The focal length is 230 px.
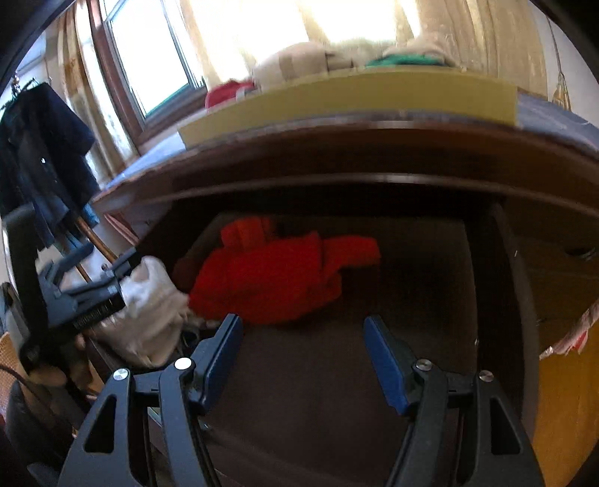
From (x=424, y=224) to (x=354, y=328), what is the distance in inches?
6.38

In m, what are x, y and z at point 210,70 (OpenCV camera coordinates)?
(-0.337, -0.683, 0.584)

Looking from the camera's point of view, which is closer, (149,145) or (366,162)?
(366,162)

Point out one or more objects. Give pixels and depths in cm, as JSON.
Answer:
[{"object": "red underwear", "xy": [277, 277], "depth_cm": 20.7}, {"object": "drawer", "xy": [498, 284], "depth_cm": 12.9}]

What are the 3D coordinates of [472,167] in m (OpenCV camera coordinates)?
(0.121, -0.064, 0.121)

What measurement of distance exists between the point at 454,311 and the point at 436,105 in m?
0.173

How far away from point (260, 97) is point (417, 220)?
22.9 cm

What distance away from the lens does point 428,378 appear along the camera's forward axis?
0.206ft

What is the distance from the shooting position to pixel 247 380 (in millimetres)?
186

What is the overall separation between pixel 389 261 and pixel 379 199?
109mm

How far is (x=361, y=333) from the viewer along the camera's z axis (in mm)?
193

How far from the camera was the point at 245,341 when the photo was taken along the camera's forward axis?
21.6cm

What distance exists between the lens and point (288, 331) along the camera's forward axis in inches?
8.35

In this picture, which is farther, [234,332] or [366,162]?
[366,162]

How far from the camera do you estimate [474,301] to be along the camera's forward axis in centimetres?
17.5

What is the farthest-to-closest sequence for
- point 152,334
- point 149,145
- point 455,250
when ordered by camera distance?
1. point 149,145
2. point 455,250
3. point 152,334

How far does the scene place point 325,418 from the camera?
0.487ft

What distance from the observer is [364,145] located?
0.143 metres
